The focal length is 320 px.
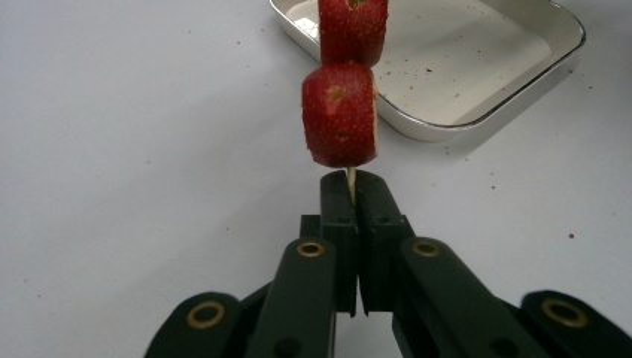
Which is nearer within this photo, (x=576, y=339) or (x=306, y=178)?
(x=576, y=339)

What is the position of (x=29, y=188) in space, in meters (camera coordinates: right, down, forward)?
(-0.124, 0.004, 0.138)

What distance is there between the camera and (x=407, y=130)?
155mm

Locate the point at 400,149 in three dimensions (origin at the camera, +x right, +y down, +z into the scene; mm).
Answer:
(41, -14, 158)

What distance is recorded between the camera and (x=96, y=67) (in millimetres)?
178

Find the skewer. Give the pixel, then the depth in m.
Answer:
(351, 179), 0.094 m

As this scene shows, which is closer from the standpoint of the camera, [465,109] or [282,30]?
[465,109]

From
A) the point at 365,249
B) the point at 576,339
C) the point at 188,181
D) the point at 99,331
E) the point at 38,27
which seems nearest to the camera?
the point at 576,339

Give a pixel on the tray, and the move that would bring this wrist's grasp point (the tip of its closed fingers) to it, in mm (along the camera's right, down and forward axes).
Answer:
(447,127), offset (48, -30, 29)

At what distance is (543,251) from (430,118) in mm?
79

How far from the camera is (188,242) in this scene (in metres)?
0.129

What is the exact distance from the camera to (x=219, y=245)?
0.129 metres

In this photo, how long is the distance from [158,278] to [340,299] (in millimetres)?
80

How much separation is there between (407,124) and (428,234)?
50mm

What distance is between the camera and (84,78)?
17.3 cm

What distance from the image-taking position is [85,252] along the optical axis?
12.5 cm

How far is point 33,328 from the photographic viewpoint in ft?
0.363

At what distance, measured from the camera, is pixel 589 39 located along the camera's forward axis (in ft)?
0.711

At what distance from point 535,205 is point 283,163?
11.7 centimetres
